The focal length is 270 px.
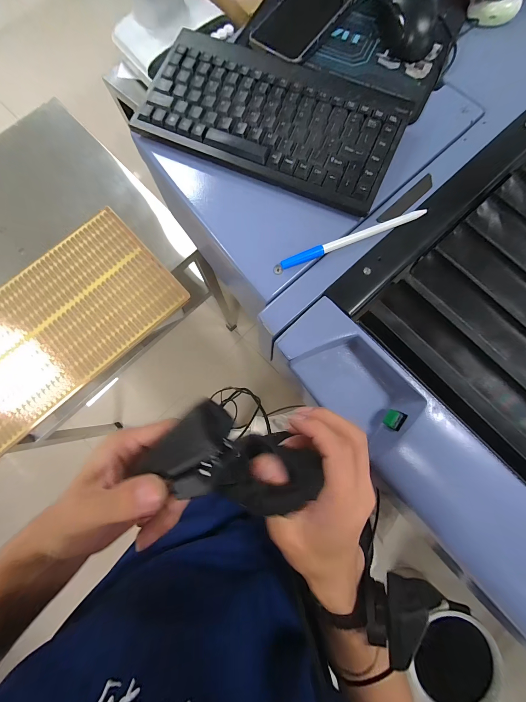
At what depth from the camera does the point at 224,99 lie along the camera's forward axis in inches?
12.20

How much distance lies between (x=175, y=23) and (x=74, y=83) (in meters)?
1.875

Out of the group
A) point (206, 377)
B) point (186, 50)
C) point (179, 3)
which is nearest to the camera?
point (186, 50)

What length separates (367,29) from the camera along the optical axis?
350mm

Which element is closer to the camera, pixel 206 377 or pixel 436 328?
pixel 436 328

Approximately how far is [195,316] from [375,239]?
102.1 cm

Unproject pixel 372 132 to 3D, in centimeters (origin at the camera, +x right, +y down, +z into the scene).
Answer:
(12.0, -23.8, 29.5)

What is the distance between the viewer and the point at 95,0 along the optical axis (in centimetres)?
164.3

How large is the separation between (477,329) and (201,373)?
111.0cm

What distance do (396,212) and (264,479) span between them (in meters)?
0.307

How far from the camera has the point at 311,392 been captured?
0.304 metres

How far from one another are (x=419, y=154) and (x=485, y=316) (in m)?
0.203

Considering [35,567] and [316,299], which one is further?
[316,299]

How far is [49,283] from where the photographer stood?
0.599 metres

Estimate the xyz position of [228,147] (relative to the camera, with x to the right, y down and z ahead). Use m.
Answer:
(-0.039, -0.230, 0.306)

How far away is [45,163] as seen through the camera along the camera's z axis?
0.681m

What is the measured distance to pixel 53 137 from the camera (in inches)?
27.30

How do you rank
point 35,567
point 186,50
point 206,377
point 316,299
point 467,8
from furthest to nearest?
1. point 206,377
2. point 467,8
3. point 186,50
4. point 316,299
5. point 35,567

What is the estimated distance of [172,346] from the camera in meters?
1.214

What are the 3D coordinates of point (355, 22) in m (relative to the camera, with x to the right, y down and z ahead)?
(0.121, -0.427, 0.352)

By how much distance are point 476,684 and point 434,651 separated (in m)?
0.128

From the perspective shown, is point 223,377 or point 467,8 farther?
point 223,377

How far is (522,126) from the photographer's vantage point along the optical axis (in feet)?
1.053
